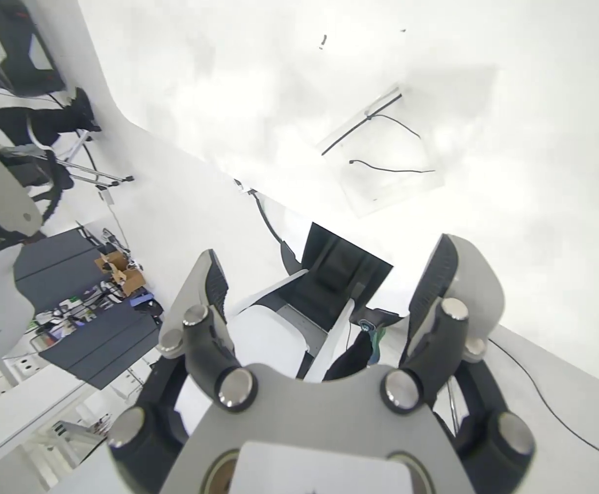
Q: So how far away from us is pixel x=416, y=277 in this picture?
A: 289 millimetres
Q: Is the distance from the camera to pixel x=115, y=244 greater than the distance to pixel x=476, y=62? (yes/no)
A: yes
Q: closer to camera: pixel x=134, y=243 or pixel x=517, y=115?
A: pixel x=517, y=115
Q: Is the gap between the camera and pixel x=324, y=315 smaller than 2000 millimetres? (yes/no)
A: yes
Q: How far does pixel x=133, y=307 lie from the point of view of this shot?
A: 4032 millimetres
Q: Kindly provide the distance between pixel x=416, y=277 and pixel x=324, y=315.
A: 495 millimetres
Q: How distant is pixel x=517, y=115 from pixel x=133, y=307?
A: 4966 millimetres
